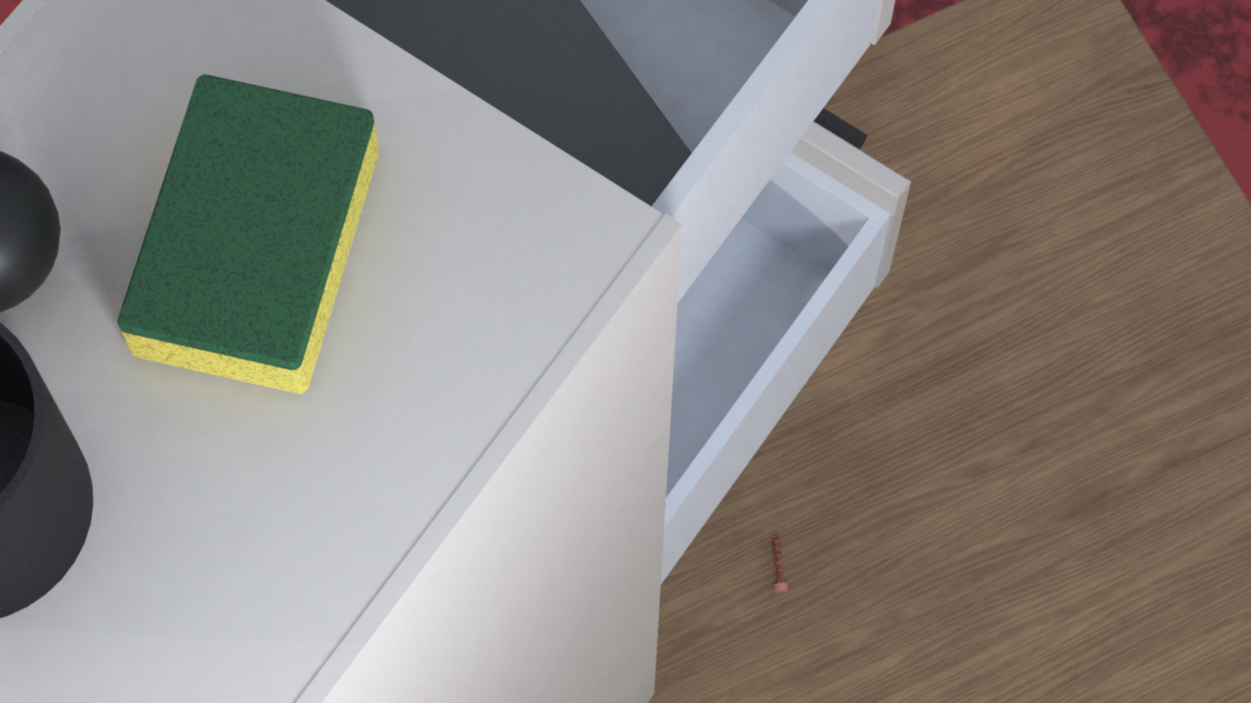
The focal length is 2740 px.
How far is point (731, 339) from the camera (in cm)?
148.6
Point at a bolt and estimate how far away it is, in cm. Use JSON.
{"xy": [778, 566], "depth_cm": 157.8}
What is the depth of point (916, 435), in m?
1.614
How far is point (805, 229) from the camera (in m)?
1.471
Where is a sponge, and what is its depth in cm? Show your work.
Location: (250, 233)
Edge pixels: (207, 372), (291, 93)
Size in the image = sqrt((291 - 207)^2 + (372 - 93)^2) = 291 px
Physical size ≈ 10.0 cm
Depth = focal length * physical size / size in the image = 2740 * 10.0 / 291 = 94.2 cm
